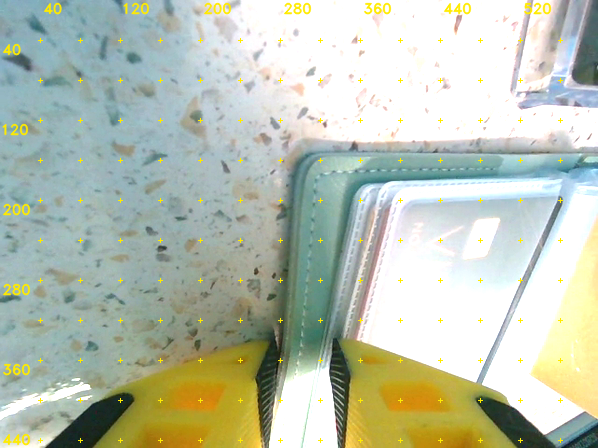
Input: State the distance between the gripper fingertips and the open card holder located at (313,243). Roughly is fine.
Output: 33 millimeters
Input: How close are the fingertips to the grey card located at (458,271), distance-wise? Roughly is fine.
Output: 47 millimeters
